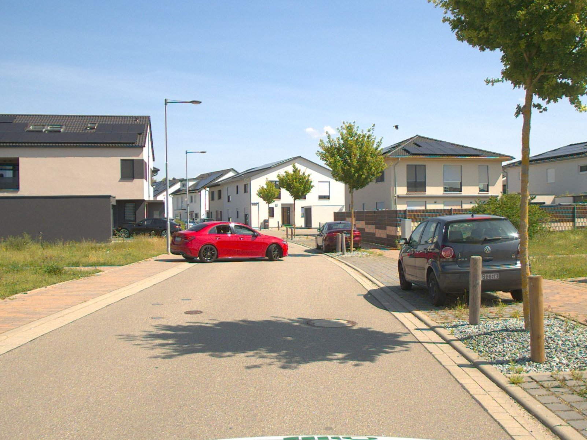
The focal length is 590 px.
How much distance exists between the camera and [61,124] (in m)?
45.5

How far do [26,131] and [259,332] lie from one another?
41281mm

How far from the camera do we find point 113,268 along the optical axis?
17506 millimetres

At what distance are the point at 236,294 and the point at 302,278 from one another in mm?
3802

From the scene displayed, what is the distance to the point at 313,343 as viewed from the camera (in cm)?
716

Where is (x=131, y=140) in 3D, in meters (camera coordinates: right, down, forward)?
(-11.86, -5.55, 43.57)

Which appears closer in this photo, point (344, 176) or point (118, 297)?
point (118, 297)

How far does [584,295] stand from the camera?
1025 centimetres

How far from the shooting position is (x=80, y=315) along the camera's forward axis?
30.3 feet

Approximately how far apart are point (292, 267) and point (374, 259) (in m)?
4.17

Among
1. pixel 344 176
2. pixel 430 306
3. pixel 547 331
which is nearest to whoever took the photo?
pixel 547 331

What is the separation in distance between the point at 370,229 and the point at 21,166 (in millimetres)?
24948

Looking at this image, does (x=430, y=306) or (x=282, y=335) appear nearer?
(x=282, y=335)

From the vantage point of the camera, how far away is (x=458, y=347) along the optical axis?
698 centimetres

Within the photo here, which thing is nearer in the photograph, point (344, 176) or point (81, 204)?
point (344, 176)

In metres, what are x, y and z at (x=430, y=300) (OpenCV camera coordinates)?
(2.46, 1.38, 10.64)

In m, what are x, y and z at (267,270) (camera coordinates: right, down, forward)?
(-0.77, 1.45, 17.74)

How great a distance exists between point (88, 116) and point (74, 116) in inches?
41.8

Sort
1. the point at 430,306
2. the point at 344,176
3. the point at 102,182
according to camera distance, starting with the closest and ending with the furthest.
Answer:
the point at 430,306
the point at 344,176
the point at 102,182

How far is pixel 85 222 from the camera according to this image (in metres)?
40.1

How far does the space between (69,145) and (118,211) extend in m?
5.58

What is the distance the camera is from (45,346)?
22.9 feet

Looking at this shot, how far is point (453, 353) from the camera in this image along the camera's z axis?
6731mm
